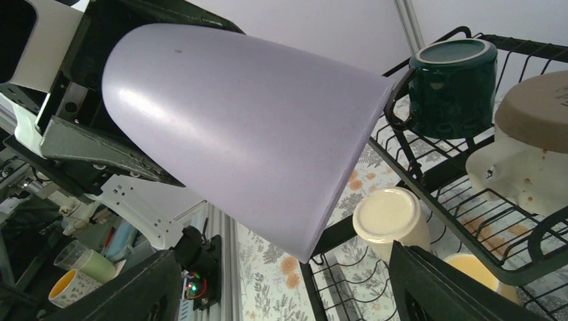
Depth to the dark green cup @ <453, 77>, please. No need to be exact.
=> 29 centimeters
At what distance from the camera does the tan cup @ <529, 140> appear? No need to be exact.
=> 20 centimeters
in the picture how much farther away pixel <35, 297> is than pixel <106, 28>
No need to be exact.
=> 258 centimeters
